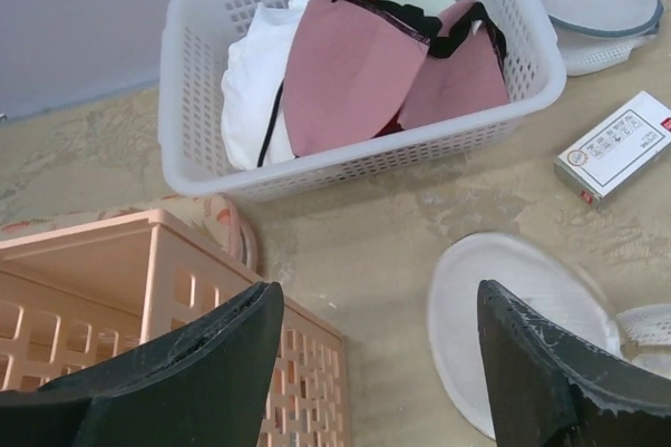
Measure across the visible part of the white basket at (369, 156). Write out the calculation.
Real size ≈ 35.1 cm
Edge pixels: (160, 104), (542, 9)
Size in the image = sqrt((542 - 160)^2 + (104 - 9)^2) = 394 px
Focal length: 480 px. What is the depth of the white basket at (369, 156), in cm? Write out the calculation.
Depth = focal length * real size / size in the image = 480 * 35.1 / 394 = 42.8 cm
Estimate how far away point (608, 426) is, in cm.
5.7
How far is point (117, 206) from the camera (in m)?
0.524
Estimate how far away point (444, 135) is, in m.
0.382
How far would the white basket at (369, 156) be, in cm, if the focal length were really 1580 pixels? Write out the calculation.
Depth = focal length * real size / size in the image = 1580 * 35.1 / 394 = 140.8 cm
